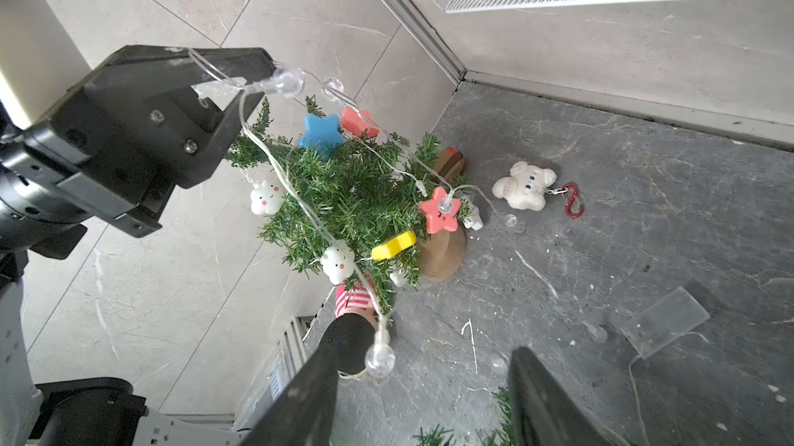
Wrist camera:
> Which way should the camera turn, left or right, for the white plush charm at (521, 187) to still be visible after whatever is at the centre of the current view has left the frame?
right
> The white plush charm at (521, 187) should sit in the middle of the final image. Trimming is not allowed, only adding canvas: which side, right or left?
right
